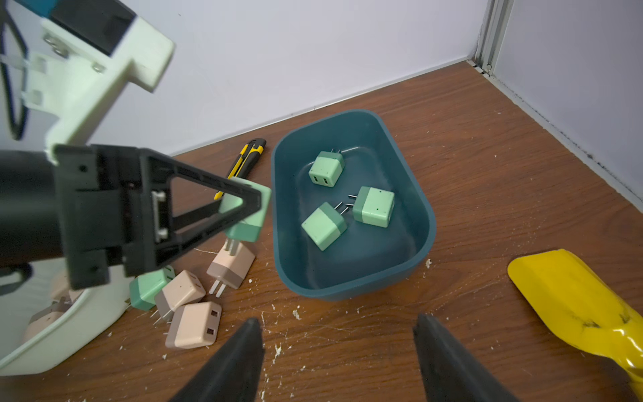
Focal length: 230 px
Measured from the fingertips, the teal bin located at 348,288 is eleven centimetres away.
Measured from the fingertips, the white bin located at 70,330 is thirty-seven centimetres away.
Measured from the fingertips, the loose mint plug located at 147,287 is thirty-four centimetres away.
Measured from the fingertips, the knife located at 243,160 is forty-two centimetres away.
